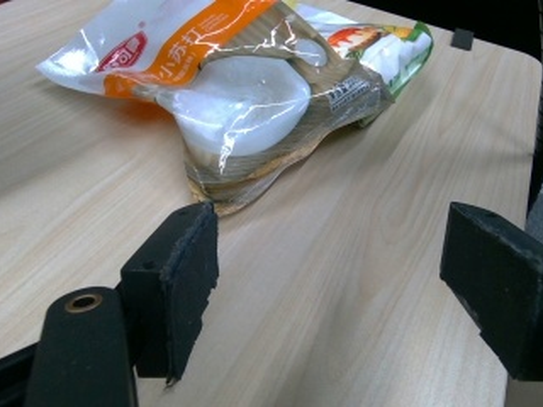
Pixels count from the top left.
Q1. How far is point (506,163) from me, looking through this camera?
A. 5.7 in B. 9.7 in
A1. B.

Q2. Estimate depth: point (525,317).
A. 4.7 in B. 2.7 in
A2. B.

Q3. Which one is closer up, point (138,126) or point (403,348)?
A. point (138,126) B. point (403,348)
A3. B.

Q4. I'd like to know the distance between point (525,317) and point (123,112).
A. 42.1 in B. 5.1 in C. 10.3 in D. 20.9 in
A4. C.

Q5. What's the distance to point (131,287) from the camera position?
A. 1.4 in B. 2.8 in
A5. B.

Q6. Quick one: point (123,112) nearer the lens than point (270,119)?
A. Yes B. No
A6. B.

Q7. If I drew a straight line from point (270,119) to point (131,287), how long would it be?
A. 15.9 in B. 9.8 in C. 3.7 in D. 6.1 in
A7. D.

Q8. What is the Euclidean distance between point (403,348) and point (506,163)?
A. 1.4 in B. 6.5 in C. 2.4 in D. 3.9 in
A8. B.

